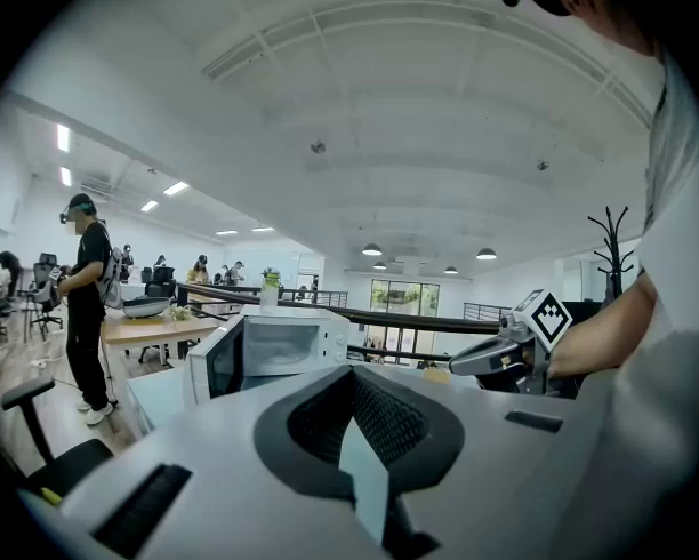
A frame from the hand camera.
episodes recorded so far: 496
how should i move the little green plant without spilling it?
grip it gently around its container and keep it upright as you lift.
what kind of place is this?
a bright, open office-like space
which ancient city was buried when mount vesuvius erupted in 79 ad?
pompeii was buried by that eruption, along with nearby herculaneum.
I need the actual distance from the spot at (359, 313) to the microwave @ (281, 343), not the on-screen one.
0.49 meters.
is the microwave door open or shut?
the microwave door is open.
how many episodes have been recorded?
496 episodes have been recorded so far.
